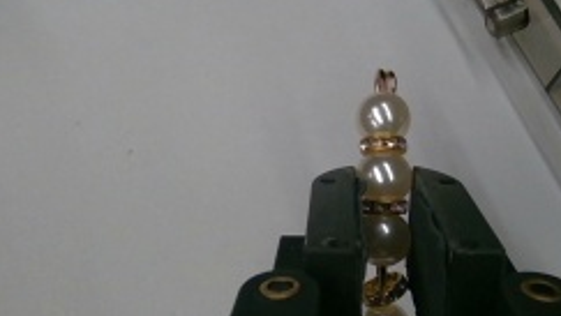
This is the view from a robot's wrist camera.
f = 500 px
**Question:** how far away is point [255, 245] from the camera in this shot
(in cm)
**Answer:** Relative to the camera, point [255, 245] sits at a depth of 15.7 cm.

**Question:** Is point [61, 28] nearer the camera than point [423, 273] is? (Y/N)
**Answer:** N

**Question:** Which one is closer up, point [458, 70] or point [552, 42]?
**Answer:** The nearer to the camera, of point [458, 70] and point [552, 42], is point [552, 42].

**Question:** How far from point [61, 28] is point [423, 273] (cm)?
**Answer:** The segment joining point [423, 273] and point [61, 28] has a length of 16.7 cm.

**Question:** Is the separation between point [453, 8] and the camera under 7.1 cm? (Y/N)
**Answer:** N

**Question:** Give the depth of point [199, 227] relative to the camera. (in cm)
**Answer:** The estimated depth of point [199, 227] from the camera is 16.2 cm.

